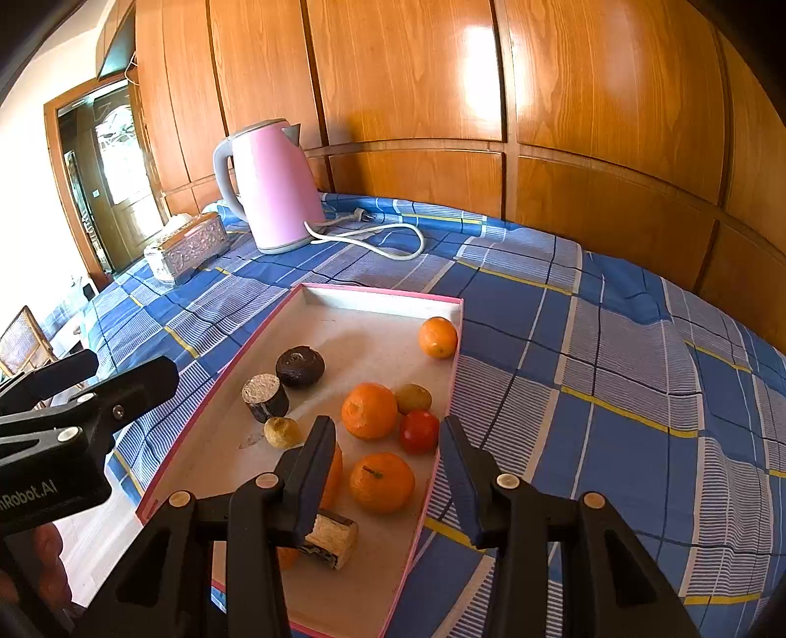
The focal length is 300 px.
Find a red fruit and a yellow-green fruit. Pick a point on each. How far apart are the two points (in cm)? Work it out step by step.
Red fruit: pixel (418, 433), depth ≈ 19.5 cm
Yellow-green fruit: pixel (282, 433), depth ≈ 19.8 cm
Difference in the image plane ≈ 9.5 cm
Depth difference = 19.8 - 19.5 = 0.3 cm
Straight-line distance = sqrt(difference in the image plane^2 + depth difference^2) = sqrt(9.5^2 + 0.3^2) = 9.5 cm
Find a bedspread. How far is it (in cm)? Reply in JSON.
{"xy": [599, 375], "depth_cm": 23.9}
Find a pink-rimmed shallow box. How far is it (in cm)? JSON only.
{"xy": [364, 331], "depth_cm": 30.7}
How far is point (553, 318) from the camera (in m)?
0.304
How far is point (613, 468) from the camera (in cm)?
16.9
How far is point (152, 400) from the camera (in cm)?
8.8
